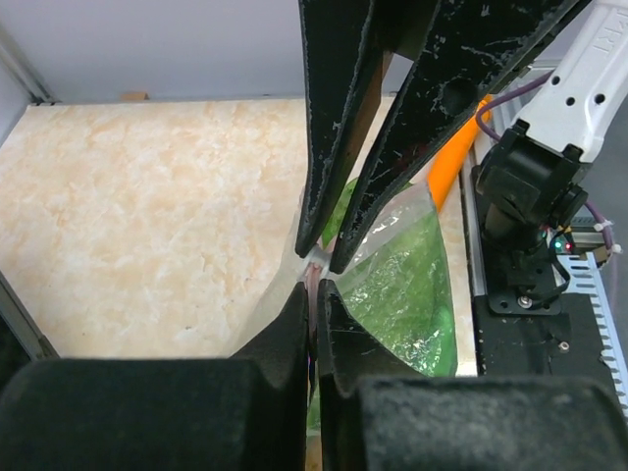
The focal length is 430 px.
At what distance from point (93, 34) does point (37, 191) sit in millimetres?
276

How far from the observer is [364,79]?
0.338 feet

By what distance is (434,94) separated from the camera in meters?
0.094

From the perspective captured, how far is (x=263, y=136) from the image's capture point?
2.034 feet

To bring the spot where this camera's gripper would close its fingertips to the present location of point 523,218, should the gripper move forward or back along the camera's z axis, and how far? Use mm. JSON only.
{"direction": "forward", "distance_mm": 232}

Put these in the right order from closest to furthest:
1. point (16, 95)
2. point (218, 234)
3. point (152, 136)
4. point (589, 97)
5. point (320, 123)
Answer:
point (320, 123) → point (589, 97) → point (218, 234) → point (152, 136) → point (16, 95)

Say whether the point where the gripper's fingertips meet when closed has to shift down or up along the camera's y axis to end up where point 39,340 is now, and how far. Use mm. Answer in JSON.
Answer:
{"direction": "down", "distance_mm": 81}

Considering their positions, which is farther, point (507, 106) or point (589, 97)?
point (507, 106)

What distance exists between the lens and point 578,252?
45.7cm

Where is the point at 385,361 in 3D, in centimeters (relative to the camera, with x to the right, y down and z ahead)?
(1.4, 2.4, 8.0)

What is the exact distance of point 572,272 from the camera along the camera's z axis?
1.461ft

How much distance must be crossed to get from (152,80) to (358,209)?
749mm

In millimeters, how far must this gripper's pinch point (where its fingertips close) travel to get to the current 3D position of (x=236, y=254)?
376

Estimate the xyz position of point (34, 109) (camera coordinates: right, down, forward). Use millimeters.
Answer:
(-483, -218, 729)

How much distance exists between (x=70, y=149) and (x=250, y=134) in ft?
0.948

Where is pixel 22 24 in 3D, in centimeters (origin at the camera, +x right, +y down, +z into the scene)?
(-47.0, -34.1, 67.7)

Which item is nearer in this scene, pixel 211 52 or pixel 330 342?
pixel 330 342

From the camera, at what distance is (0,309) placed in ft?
1.232

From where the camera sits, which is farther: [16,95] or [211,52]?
[16,95]

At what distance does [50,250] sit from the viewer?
21.69 inches

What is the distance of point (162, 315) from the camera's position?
1.575 feet

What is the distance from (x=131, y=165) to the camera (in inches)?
24.47

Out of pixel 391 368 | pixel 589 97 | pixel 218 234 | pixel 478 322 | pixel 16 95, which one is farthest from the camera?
pixel 16 95

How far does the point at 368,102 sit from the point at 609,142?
1.845 feet

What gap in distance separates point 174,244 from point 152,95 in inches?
15.25

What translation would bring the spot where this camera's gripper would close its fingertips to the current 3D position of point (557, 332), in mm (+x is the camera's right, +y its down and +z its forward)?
(237, 75, 260)

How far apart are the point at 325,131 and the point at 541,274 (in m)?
0.408
